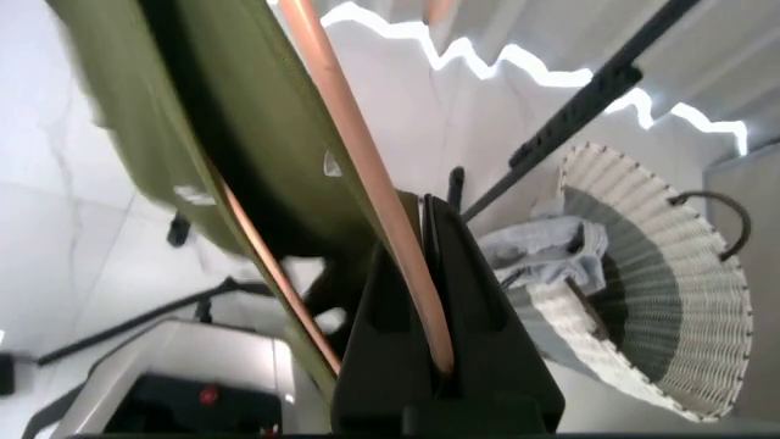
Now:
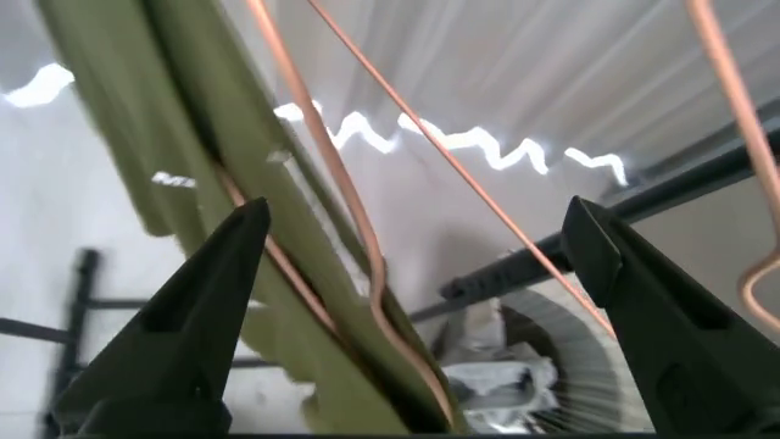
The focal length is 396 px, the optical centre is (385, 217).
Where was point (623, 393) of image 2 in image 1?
[685, 321]
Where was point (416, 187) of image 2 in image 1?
[508, 115]
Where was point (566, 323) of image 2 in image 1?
[636, 248]
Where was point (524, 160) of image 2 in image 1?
[628, 110]
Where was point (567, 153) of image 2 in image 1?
[675, 109]
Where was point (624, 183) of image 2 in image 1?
[743, 152]
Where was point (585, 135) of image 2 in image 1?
[703, 88]
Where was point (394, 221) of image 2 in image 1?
[480, 141]
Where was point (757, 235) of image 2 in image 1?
out of view
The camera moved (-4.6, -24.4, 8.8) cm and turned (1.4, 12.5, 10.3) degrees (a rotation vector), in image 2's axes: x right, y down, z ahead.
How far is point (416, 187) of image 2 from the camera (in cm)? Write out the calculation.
In image 1: (508, 115)
Lens distortion: small
Corrected for the turn = (508, 115) rotated by (-1.4, -12.5, -10.3) degrees = (400, 117)
Parallax in y = 117 - 187 = -70 px
Pixels from centre = 117 - 217 = -100 px
Depth = (focal length · move down - pixels from centre · move ahead) / parallax = (396 · (-24.4) - (-100) · 8.8) / (-70) = (-9662.4 - (-880)) / (-70) = -8782.4 / (-70) = 125.5 cm
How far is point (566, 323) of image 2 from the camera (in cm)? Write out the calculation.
In image 1: (636, 248)
Lens distortion: small
Corrected for the turn = (636, 248) rotated by (-1.4, -12.5, -10.3) degrees = (531, 221)
Parallax in y = 221 - 323 = -102 px
Pixels from centre = 221 - 217 = 4 px
Depth = (focal length · move down - pixels from centre · move ahead) / parallax = (396 · (-24.4) - 4 · 8.8) / (-102) = (-9662.4 - 35.2) / (-102) = -9697.6 / (-102) = 95.1 cm
